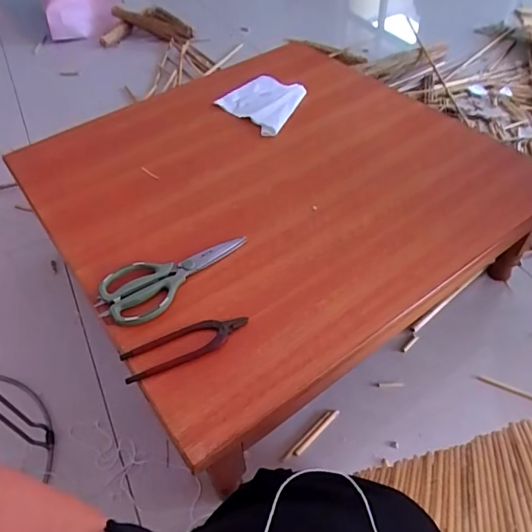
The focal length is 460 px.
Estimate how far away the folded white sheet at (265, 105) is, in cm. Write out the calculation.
Edges: (219, 98), (276, 135)
Actual size parallel to the image plane ≈ 15.0 cm
Size in pixels = √((276 − 219)² + (135 − 98)²) = 68 px
Distance = focal length × actual size ÷ size in pixels = 460 × 15.0 ÷ 68 = 101.5 cm
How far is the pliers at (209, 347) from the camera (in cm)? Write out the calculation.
Edges: (126, 383), (247, 318)
Actual size parallel to the image plane ≈ 17.1 cm
Size in pixels = √((247 − 126)² + (383 − 318)²) = 137 px
Distance = focal length × actual size ÷ size in pixels = 460 × 17.1 ÷ 137 = 57.4 cm
